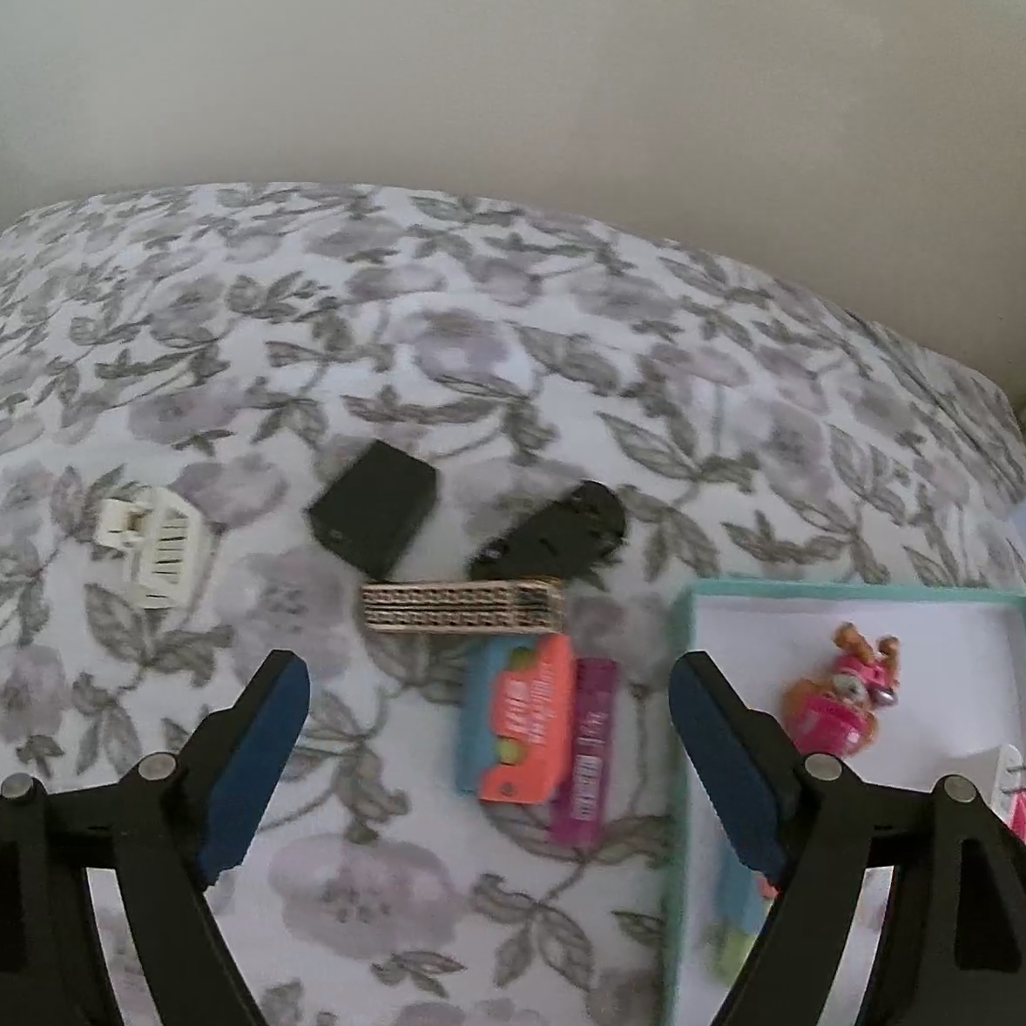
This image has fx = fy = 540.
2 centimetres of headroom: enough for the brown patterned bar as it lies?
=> Nope
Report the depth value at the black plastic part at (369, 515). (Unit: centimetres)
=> 22.1
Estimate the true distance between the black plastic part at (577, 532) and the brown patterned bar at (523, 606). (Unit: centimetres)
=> 4.8
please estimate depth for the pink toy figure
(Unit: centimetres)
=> 17.5
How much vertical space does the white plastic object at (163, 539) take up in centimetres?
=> 4.3
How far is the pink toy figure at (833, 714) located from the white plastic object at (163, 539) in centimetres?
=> 29.8
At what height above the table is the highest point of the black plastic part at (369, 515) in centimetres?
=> 2.8
